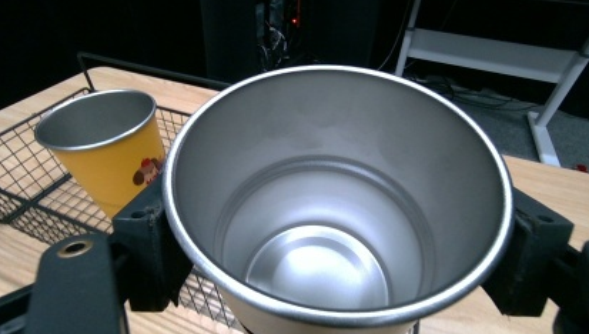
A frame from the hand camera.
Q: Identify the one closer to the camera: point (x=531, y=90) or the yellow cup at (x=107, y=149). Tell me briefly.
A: I'd say the yellow cup at (x=107, y=149).
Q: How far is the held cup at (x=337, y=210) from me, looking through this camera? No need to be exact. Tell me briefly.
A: Looks like 5 inches.
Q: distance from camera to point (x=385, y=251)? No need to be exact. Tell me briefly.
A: Depth: 4 inches.
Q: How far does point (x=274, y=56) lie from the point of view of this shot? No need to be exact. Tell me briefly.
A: I'd estimate 69 inches.
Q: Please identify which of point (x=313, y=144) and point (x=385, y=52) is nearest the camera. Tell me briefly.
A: Point (x=313, y=144), it seems.
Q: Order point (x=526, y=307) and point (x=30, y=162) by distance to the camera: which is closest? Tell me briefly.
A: Point (x=526, y=307), it seems.
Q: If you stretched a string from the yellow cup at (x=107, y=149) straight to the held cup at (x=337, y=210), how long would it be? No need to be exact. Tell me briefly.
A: Looks like 7 inches.
